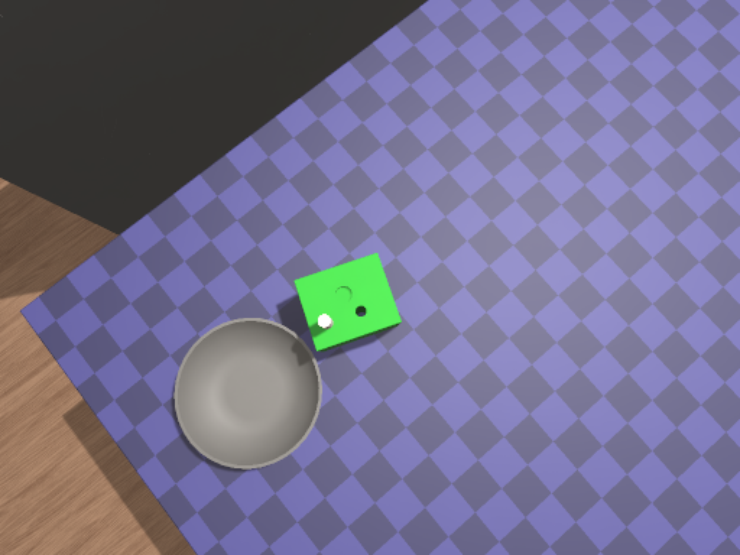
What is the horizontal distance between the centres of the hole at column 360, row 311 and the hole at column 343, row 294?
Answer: 2.1 centimeters
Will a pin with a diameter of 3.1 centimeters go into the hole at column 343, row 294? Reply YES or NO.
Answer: NO
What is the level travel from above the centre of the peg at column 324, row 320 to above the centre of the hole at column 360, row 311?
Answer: 3.2 centimeters
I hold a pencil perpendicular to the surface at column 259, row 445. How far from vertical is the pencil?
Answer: 41°
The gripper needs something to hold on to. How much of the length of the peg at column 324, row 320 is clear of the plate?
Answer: 3.0 centimeters
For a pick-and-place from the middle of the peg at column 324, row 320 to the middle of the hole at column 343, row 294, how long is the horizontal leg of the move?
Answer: 2.9 centimeters
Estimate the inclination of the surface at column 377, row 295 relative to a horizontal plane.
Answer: 0°
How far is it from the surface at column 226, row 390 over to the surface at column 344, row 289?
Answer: 16.4 centimeters
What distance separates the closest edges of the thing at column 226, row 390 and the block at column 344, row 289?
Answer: 0.8 centimeters
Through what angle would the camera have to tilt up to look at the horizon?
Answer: 81°
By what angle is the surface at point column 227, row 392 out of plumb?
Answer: 90°
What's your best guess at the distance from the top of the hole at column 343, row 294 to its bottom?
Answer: 0.3 centimeters
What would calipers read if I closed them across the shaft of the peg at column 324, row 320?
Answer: 1.1 centimeters
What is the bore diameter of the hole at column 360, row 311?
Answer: 1.0 centimeters
